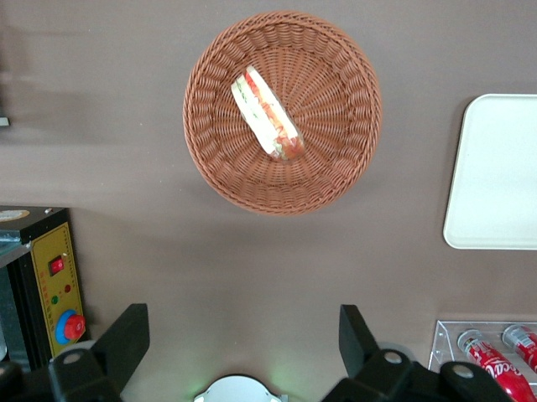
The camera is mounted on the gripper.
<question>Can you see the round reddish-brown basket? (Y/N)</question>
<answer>Y</answer>
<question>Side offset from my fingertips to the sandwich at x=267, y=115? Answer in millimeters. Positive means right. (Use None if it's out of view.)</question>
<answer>9</answer>
